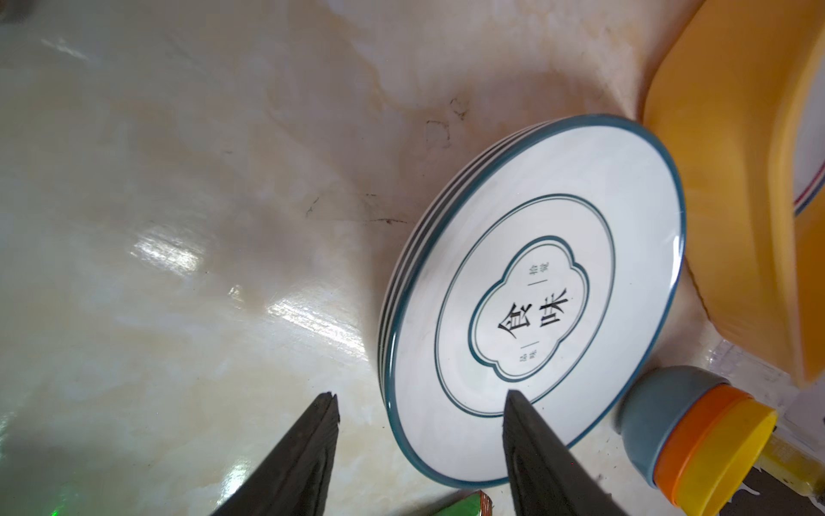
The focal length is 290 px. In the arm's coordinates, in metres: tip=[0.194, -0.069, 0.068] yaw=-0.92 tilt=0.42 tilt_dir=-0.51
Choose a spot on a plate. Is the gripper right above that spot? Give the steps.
Plate: at (531, 289)
Going straight down, the gripper lands at: (389, 363)
Gap right in the picture: about 0.091 m
Gap up in the picture: about 0.006 m
Picture right, in the arm's axes = (cos(yaw), sin(yaw)) = (cos(-0.92), sin(-0.92)) = (0.606, -0.796)
Picture up, in the arm's axes = (-sin(yaw), cos(yaw)) = (0.796, 0.606)
Move = gap right * picture right + gap up * picture up = 0.091 * (0.606, -0.796) + 0.006 * (0.796, 0.606) = (0.060, -0.069) m
New position = tip + move = (0.194, -0.069) + (0.060, -0.069) = (0.254, -0.138) m
Length of the move = sqrt(0.060^2 + (-0.069)^2) = 0.091 m
Lined up (within 0.02 m)? 0.091 >= 0.02, so no
